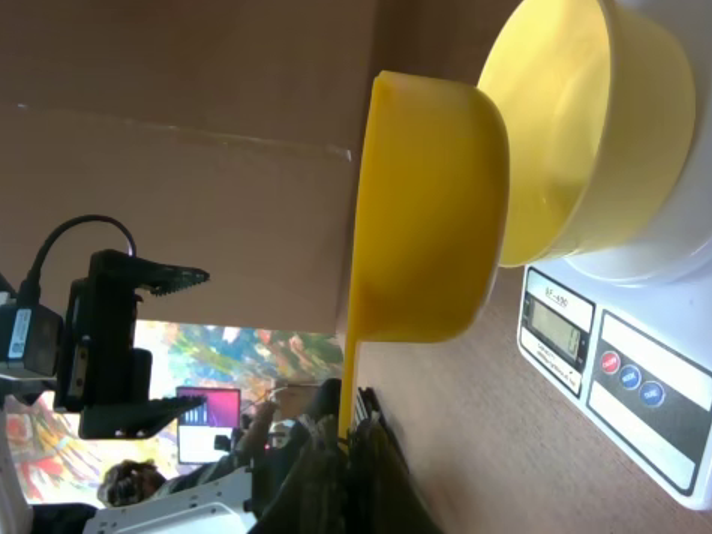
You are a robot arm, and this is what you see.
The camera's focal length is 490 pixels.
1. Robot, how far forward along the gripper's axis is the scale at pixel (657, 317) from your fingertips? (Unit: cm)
For the fingertips to be even with the scale at pixel (657, 317), the arm must advance 10.8 centimetres.
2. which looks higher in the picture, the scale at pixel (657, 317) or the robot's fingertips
The scale at pixel (657, 317) is higher in the picture.
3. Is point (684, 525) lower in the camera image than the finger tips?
Yes.
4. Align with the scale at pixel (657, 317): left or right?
To grasp the scale at pixel (657, 317), the jaws have to slide right.
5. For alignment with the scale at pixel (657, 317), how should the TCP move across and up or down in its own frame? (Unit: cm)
The alignment correction needed for the scale at pixel (657, 317) in the gripper frame is 12.9 centimetres to the right and 3.6 centimetres down.
